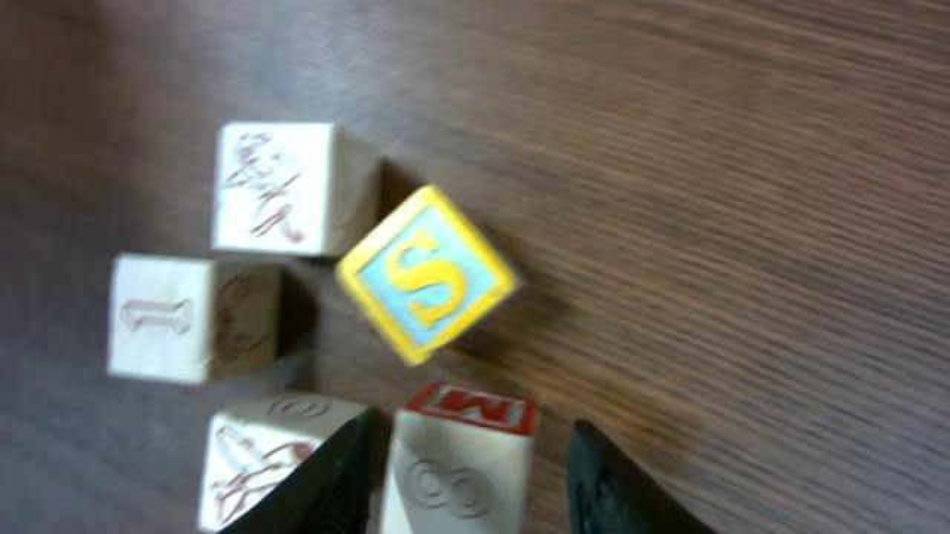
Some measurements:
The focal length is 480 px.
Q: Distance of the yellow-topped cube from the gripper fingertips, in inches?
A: 1.4 inches
